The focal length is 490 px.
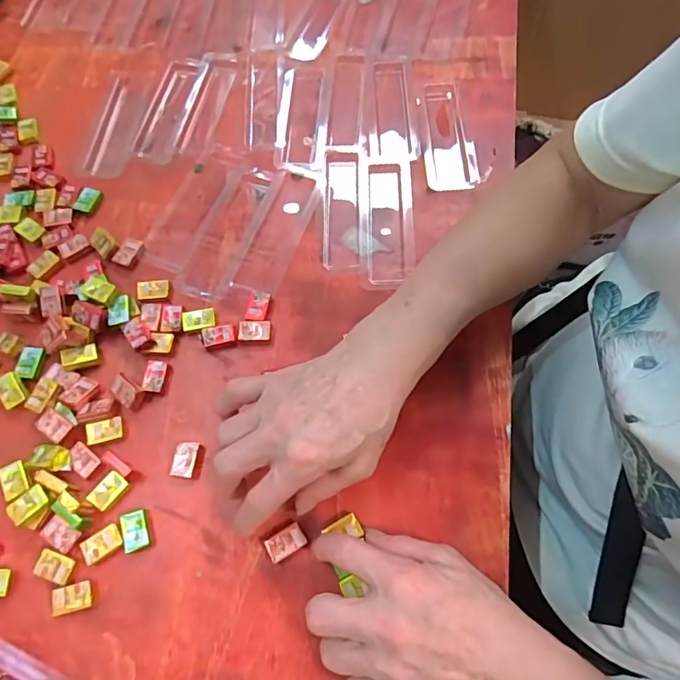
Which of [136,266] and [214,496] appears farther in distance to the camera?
[136,266]

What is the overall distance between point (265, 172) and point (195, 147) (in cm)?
7.5

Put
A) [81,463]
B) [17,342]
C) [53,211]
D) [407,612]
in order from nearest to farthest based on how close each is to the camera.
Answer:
[407,612] < [81,463] < [17,342] < [53,211]

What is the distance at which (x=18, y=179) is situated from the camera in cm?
47.2

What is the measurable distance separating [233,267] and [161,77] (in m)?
0.25

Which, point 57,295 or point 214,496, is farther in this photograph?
point 57,295

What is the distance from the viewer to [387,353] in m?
0.30

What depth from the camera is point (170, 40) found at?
1.801 feet

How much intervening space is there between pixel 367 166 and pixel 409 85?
117mm

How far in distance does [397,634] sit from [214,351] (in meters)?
0.24

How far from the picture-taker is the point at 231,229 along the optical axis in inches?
17.42

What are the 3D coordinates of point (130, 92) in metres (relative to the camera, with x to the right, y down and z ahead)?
(-0.212, -0.251, 0.516)

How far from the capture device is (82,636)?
1.041ft

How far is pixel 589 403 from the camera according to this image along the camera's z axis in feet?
1.20

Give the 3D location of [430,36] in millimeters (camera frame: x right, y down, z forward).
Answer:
(98, -323, 532)

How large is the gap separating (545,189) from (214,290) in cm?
26.5

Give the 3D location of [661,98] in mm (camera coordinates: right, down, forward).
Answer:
(178, -133, 270)

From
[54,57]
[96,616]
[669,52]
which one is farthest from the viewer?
[54,57]

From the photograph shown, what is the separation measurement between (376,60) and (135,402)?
416 millimetres

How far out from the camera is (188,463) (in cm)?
35.3

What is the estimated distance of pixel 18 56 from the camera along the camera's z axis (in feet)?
1.82

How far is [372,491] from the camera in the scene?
1.130 ft

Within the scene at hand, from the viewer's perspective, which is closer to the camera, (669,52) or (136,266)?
(669,52)
